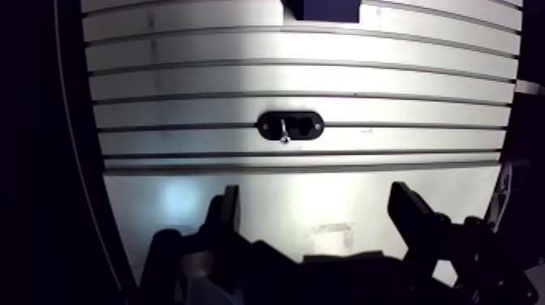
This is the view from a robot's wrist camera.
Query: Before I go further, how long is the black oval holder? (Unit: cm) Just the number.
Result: 10.9
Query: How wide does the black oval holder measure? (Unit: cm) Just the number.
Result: 4.4
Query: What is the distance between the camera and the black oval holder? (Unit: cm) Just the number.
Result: 47.9
